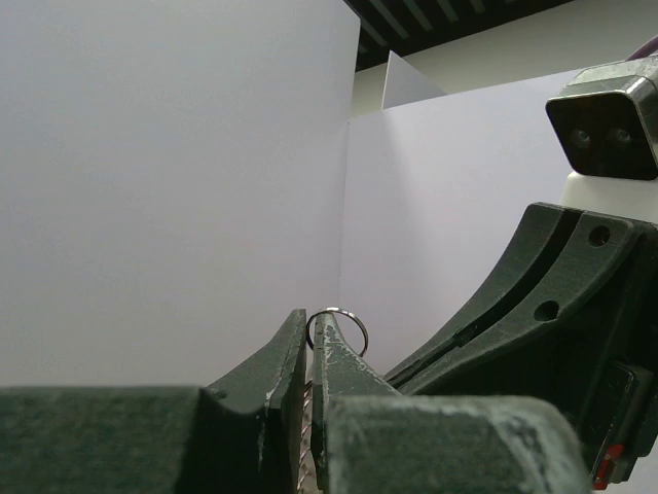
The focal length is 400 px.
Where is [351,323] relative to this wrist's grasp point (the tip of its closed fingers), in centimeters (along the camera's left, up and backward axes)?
(-4.8, -14.7, -79.3)

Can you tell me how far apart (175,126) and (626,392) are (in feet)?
2.217

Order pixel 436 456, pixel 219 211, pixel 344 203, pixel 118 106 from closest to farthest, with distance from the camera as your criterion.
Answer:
pixel 436 456, pixel 118 106, pixel 219 211, pixel 344 203

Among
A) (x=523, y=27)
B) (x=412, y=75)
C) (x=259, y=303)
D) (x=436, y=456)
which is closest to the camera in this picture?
(x=436, y=456)

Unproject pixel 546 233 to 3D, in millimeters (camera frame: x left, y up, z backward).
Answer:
(-87, 7, -162)

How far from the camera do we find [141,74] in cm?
60.3

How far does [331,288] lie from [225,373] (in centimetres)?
33.2

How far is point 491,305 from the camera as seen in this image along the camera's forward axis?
0.525ft

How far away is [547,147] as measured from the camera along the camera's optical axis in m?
0.723

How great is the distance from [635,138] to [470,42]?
274.6 centimetres

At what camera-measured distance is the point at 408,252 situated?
875 millimetres

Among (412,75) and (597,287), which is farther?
(412,75)

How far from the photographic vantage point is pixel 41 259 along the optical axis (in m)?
0.508

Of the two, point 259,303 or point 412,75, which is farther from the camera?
point 412,75

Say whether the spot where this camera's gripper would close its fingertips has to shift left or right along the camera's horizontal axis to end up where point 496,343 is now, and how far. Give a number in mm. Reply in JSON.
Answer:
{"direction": "right", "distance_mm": 67}

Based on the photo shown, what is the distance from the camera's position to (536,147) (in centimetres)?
73.6

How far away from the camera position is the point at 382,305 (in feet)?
2.945

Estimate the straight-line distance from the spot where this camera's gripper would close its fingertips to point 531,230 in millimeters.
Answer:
101

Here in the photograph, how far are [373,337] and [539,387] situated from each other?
2.491ft

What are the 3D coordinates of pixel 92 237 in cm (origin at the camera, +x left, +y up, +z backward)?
(33.9, 1.9, -55.4)

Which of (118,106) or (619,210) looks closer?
(619,210)

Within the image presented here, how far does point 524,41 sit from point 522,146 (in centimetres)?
194.3

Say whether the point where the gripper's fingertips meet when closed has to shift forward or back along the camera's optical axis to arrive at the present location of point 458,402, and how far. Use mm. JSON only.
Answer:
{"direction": "back", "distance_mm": 114}

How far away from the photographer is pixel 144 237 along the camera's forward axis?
0.611 metres

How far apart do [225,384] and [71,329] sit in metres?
0.569

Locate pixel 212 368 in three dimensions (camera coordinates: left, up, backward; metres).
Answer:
(0.215, -0.209, -0.703)

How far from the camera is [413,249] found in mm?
868
